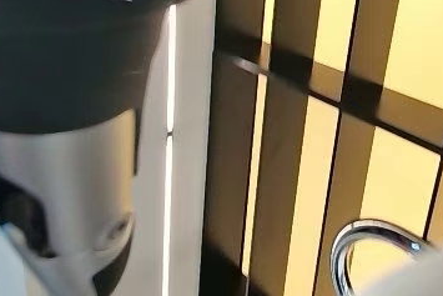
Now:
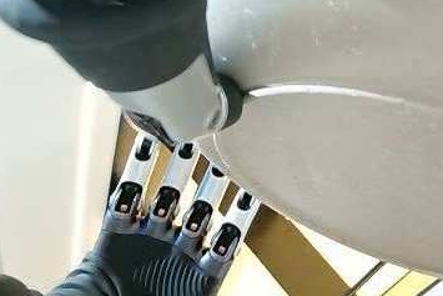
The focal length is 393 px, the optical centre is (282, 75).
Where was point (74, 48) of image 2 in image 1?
on the gripper
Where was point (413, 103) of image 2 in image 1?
out of view
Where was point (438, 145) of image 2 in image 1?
out of view
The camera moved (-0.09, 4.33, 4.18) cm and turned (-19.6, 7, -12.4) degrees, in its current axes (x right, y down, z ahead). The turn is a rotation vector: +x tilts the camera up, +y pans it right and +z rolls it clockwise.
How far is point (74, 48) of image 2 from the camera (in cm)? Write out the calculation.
Same point in image 1: it moves with the camera, so can't triangulate
Depth by eye ≈ 7.0 cm
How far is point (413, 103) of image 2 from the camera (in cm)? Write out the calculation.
Same point in image 1: out of view, so can't triangulate
Depth by eye ≈ 9.0 cm
